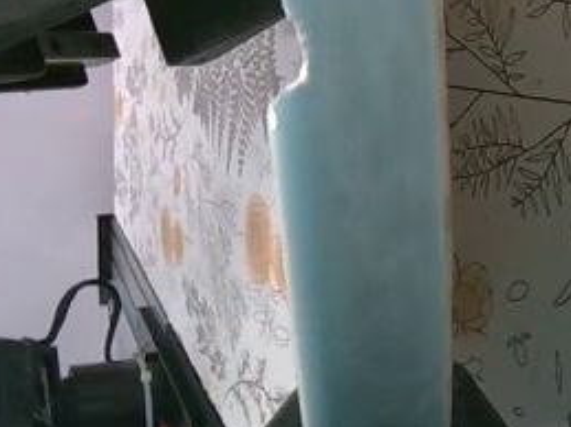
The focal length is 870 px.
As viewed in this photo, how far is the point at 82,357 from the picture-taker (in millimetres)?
914

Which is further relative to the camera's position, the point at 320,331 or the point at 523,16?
the point at 523,16

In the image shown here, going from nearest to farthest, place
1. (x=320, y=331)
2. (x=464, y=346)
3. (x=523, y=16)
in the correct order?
(x=320, y=331), (x=523, y=16), (x=464, y=346)

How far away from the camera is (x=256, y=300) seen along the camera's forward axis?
390 millimetres

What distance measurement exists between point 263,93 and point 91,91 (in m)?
0.507

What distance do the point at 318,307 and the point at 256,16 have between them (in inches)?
8.23

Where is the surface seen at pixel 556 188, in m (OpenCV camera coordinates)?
(0.056, -0.005, 0.173)

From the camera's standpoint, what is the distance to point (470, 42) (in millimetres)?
206

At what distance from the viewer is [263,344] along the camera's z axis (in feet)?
1.248

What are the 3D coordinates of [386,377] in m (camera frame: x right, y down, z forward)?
(0.011, 0.018, 0.092)

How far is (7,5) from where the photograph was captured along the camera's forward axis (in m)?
0.208

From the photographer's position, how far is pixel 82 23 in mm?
286

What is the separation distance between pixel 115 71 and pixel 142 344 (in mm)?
245

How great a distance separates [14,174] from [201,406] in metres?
0.420

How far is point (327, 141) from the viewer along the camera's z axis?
0.084 meters

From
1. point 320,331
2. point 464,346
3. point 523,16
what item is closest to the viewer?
point 320,331

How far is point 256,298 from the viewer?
1.278 feet

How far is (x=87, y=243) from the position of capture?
2.933ft

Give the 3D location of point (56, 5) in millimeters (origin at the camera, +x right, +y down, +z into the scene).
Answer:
(-50, -46, 202)

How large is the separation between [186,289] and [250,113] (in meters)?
0.176

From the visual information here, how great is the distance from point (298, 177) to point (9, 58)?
0.182 meters
